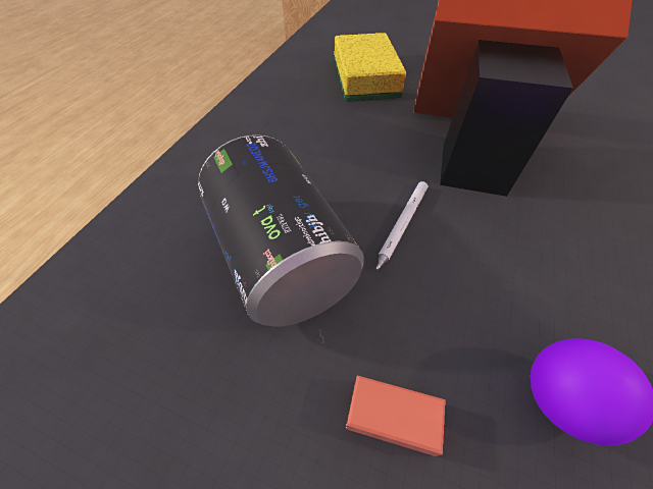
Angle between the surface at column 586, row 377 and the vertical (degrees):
56
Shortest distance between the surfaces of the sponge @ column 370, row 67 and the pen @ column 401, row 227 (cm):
14.5
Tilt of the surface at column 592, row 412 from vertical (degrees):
39
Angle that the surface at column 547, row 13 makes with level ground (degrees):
28
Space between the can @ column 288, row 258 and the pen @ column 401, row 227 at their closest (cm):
2.7
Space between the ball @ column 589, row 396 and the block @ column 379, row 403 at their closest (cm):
4.6
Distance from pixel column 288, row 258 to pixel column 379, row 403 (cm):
9.0
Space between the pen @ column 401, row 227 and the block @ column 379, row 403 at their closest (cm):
7.8
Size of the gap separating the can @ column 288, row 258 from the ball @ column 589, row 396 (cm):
10.5
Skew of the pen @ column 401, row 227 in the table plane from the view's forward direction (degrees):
30
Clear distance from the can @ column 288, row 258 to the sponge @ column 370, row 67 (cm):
16.0
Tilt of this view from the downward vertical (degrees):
36
